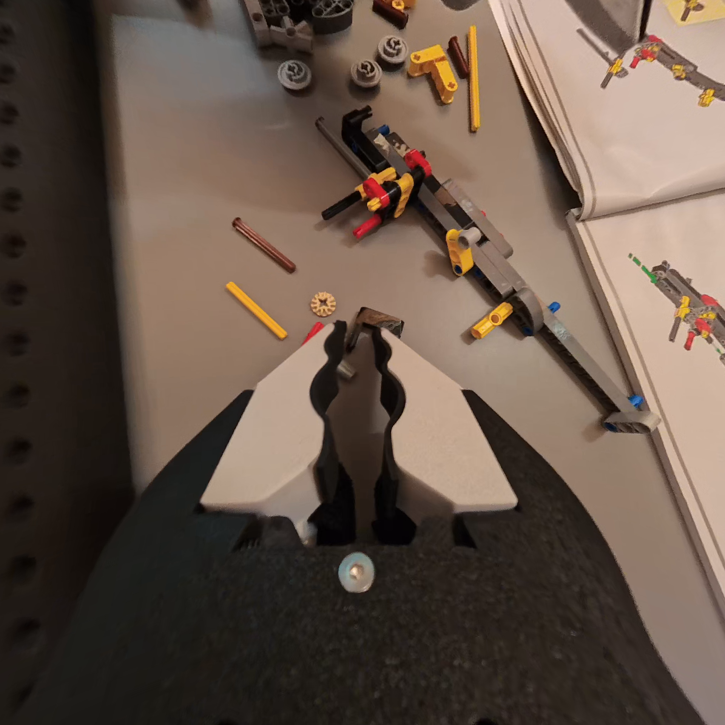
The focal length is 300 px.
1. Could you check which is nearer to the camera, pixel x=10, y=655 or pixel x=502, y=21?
pixel x=10, y=655
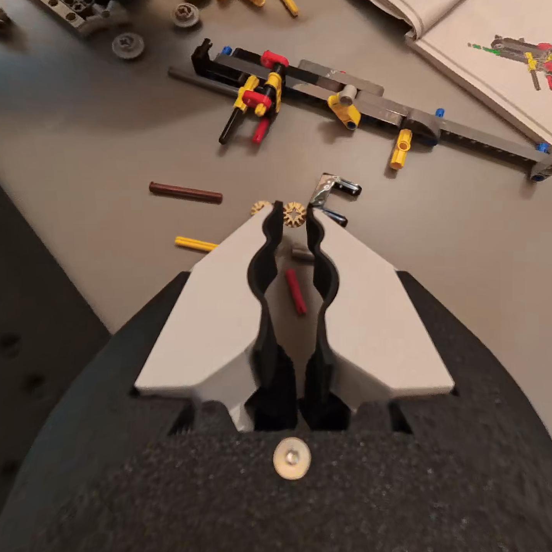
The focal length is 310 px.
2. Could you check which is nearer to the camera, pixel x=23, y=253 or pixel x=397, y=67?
pixel x=23, y=253
